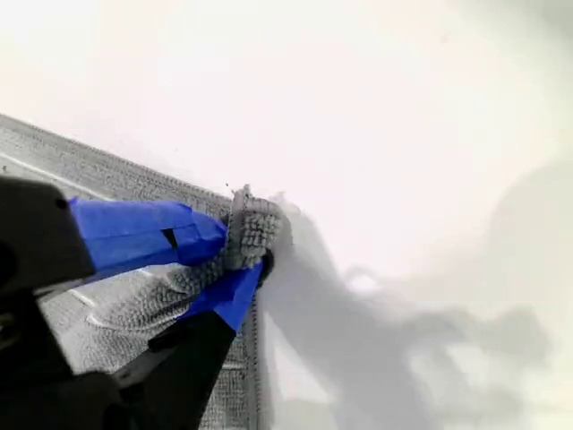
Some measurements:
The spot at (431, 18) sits 11.7 cm from the camera.
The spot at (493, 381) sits 12.5 cm from the camera.
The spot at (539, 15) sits 10.8 cm from the camera.
